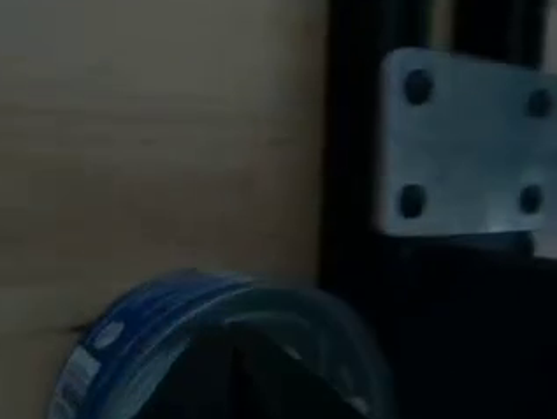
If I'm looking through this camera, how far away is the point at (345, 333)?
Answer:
14.4 cm.
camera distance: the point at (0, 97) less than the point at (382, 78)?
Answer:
Yes.
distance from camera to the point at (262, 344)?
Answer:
9.1 cm.
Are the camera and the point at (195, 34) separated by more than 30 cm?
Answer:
No.
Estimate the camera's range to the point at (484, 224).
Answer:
17.3 cm.
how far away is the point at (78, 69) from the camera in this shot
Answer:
12.7 cm.
